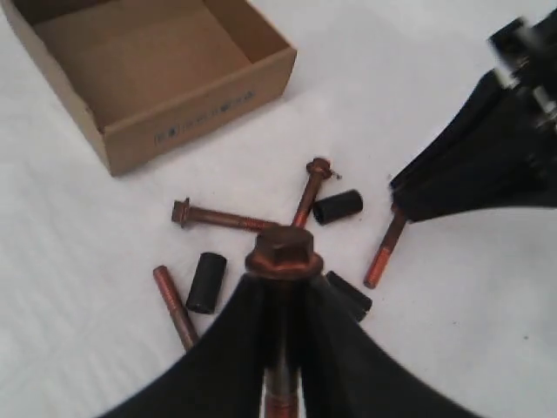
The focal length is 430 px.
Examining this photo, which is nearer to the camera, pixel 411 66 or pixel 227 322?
pixel 227 322

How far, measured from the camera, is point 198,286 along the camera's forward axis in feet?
0.890

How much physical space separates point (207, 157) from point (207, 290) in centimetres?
10.3

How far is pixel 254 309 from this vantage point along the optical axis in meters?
0.094

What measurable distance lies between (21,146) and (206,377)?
0.939 ft

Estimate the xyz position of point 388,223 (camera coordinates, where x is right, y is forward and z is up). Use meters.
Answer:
(0.084, 0.329, -0.025)

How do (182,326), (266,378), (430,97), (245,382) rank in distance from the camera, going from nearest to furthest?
1. (245,382)
2. (266,378)
3. (182,326)
4. (430,97)

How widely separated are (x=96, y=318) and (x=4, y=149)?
0.133 m

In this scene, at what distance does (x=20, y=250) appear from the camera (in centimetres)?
26.4

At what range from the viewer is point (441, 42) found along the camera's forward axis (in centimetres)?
43.6

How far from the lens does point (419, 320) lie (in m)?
0.298

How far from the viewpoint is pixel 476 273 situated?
325 mm

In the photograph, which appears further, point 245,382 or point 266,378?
point 266,378

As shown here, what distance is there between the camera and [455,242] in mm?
333

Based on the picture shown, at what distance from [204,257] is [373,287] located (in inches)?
4.68

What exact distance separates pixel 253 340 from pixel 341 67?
345 mm

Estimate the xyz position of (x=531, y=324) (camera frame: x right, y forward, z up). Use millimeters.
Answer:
(182, 313, -97)

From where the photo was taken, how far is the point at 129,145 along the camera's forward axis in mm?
288

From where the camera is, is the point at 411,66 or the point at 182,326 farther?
the point at 411,66

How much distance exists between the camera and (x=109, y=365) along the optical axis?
0.249 metres

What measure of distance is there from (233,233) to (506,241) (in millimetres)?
218

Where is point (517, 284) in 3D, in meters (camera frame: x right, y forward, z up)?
(0.180, 0.328, -0.071)

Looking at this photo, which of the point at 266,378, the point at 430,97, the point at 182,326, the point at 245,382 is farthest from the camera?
the point at 430,97
